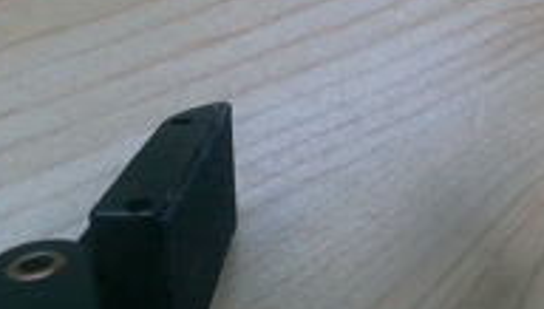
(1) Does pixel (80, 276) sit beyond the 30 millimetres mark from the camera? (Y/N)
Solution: Y
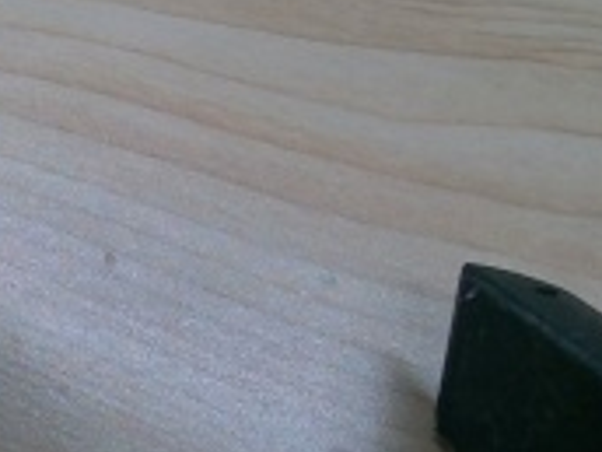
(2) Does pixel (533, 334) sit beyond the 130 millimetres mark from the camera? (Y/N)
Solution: N
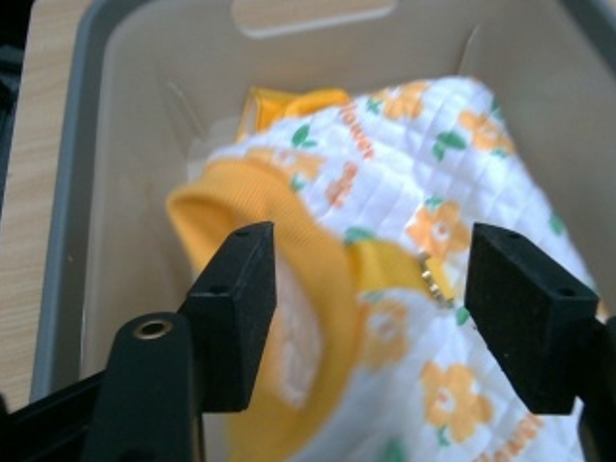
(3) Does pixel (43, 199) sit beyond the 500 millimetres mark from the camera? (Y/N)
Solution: N
